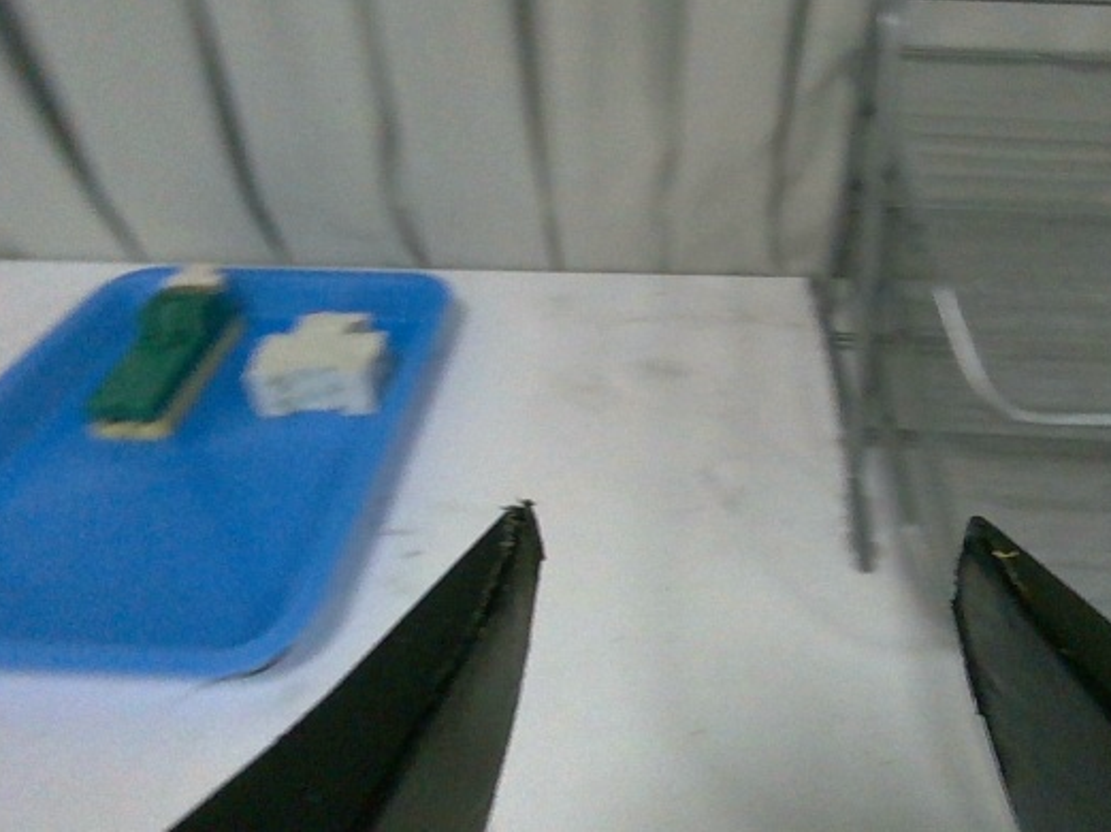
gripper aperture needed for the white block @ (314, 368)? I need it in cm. Around 8.6cm across.
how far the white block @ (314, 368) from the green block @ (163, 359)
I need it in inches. 4.4in
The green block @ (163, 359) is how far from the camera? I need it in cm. Somewhere near 56.3cm.
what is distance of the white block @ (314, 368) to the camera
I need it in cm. 54.3cm or so.
